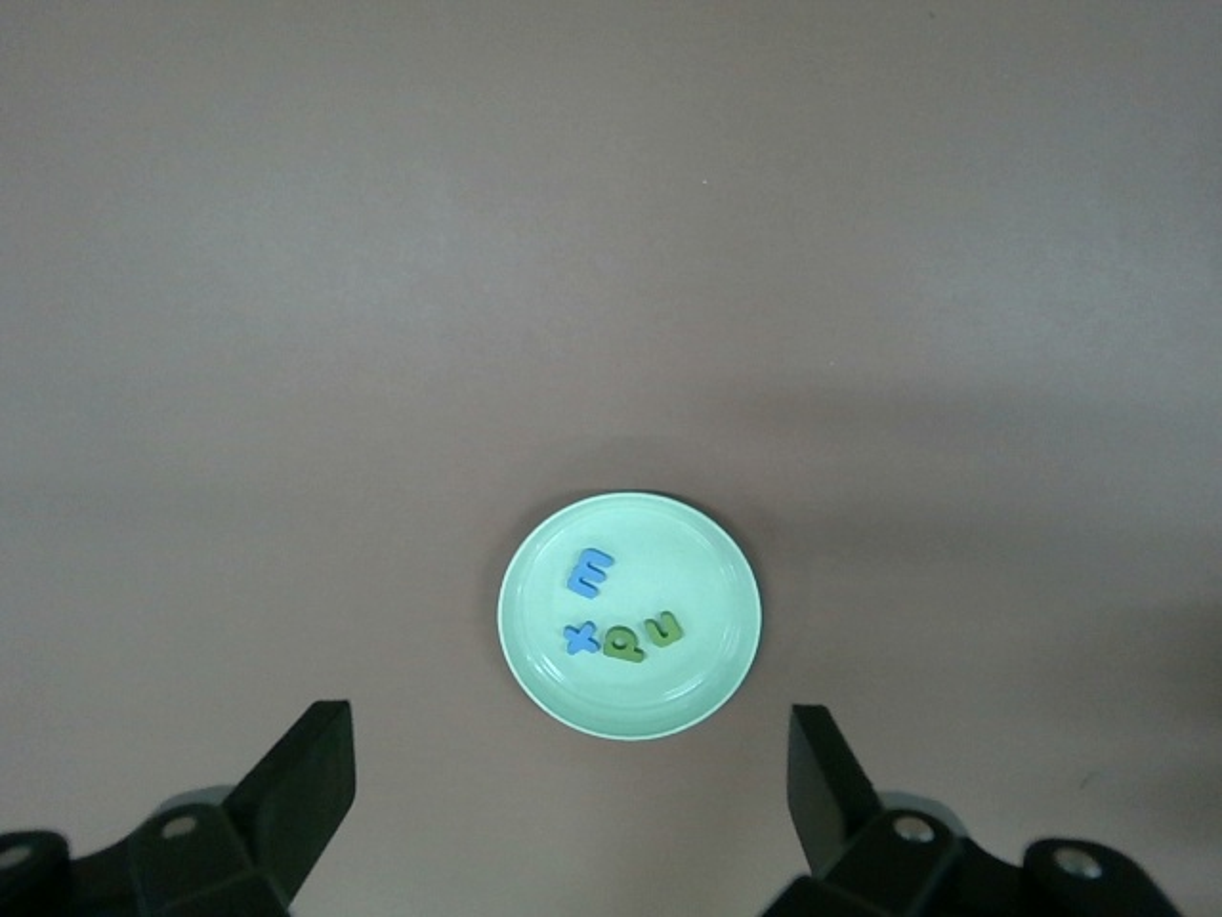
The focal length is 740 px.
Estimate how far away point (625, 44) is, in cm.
51.0
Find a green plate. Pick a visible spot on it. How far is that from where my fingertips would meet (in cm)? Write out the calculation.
Where the fingertips would meet: pixel (570, 746), depth ≈ 16.4 cm
Green plate: pixel (631, 593), depth ≈ 58.1 cm
Forward = object depth - fingertip depth = 58.1 - 16.4 = 41.7 cm
Right of the fingertips ≈ 2.1 cm
Down from the fingertips ≈ 3.7 cm
Distance = √(forward² + right² + down²) = √(41.7² + 2.1² + 3.7²) = 41.9 cm
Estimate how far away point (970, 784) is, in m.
0.61
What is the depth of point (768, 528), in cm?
57.2
